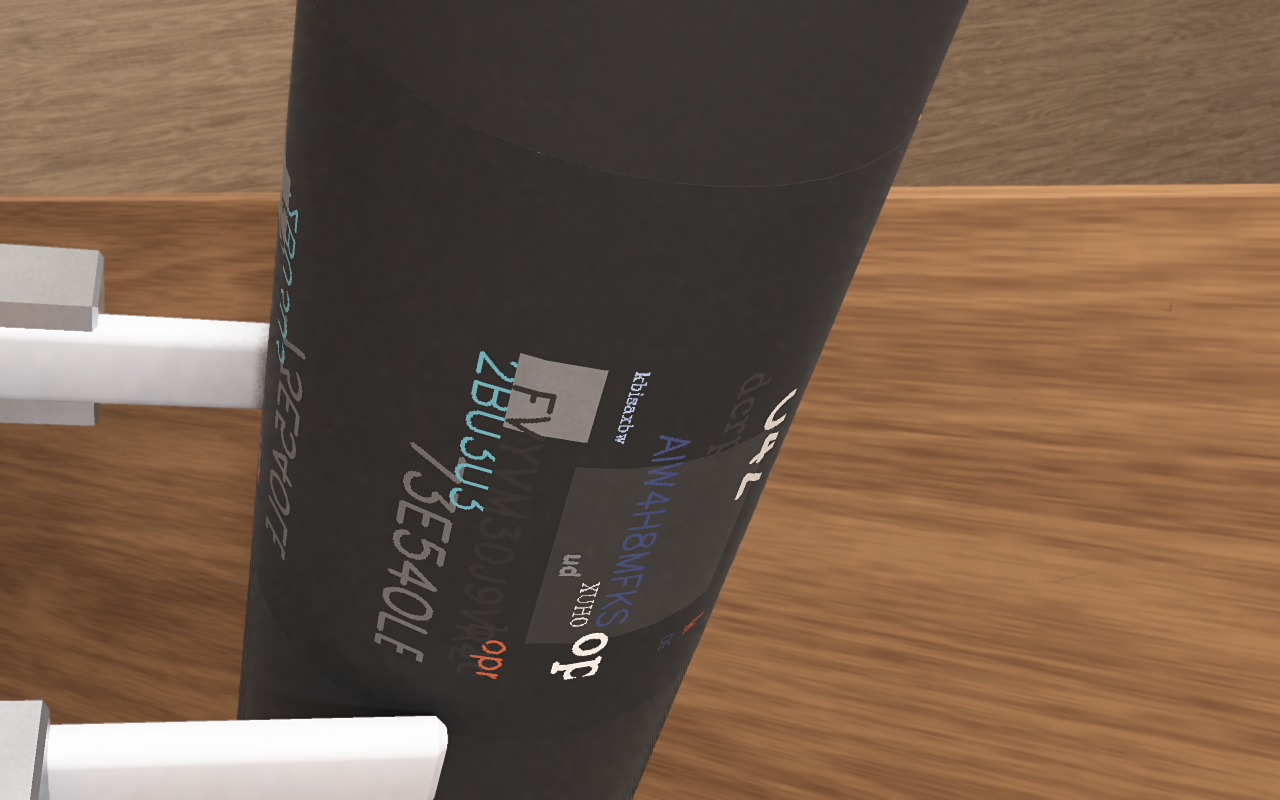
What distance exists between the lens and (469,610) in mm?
220

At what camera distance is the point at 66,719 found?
0.91 meters

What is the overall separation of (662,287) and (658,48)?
0.109 feet

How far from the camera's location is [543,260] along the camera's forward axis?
0.18 m

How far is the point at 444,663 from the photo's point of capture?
23.0 centimetres

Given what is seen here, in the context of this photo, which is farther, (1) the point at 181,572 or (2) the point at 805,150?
(1) the point at 181,572

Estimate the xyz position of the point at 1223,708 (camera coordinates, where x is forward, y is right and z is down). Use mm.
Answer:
(455, 185, 98)

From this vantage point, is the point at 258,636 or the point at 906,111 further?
the point at 258,636

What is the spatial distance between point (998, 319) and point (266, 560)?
0.928ft

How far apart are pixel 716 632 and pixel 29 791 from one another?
1.277 ft

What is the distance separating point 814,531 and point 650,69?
1.259ft

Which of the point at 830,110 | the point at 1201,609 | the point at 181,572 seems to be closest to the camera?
the point at 830,110

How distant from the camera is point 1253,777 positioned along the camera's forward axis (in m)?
0.46

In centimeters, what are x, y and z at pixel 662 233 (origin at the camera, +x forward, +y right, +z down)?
(17.3, 0.3, -2.0)

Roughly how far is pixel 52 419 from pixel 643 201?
0.568 ft

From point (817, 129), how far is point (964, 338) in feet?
1.02

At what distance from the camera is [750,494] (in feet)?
0.75

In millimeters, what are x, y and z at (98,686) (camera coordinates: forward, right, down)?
(875, -330, 175)

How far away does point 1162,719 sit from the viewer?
0.47 m

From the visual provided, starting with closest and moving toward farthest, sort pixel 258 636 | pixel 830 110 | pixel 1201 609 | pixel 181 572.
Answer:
pixel 830 110, pixel 258 636, pixel 1201 609, pixel 181 572

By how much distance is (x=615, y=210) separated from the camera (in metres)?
0.17

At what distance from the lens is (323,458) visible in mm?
215

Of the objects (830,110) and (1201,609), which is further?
(1201,609)
